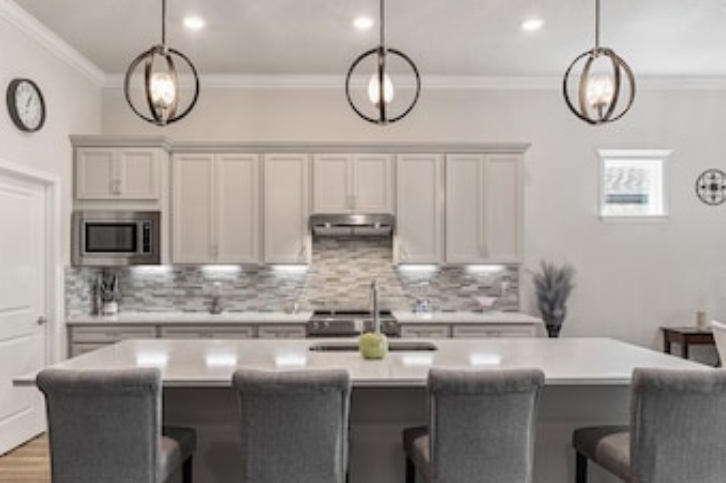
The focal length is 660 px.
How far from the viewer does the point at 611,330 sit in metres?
6.29

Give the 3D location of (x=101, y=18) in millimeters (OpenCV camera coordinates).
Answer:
(-1890, -1605, 4829)

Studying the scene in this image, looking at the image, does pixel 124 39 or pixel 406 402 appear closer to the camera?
pixel 406 402

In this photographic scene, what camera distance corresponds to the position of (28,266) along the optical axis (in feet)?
16.4

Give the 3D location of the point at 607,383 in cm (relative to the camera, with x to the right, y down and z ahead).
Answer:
(98, 57, 264)

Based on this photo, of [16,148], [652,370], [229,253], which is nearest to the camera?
[652,370]

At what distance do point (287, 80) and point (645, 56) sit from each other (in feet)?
10.5

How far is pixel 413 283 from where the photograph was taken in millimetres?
6202

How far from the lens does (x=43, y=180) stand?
5.12m

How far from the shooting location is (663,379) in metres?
2.35

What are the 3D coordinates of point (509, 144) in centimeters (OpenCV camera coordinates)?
(129, -85, 588)

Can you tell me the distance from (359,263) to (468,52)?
2.09m

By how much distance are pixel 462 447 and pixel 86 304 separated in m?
4.47

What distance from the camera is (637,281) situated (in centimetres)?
633

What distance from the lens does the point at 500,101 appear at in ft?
20.9

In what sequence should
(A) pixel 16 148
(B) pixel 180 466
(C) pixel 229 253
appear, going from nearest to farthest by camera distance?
(B) pixel 180 466 < (A) pixel 16 148 < (C) pixel 229 253

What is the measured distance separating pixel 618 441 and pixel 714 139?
4758mm

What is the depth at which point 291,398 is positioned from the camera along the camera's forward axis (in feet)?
7.66

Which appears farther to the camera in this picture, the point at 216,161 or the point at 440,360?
the point at 216,161

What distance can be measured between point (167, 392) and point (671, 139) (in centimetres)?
540

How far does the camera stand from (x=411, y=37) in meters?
5.20

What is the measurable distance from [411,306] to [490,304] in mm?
731
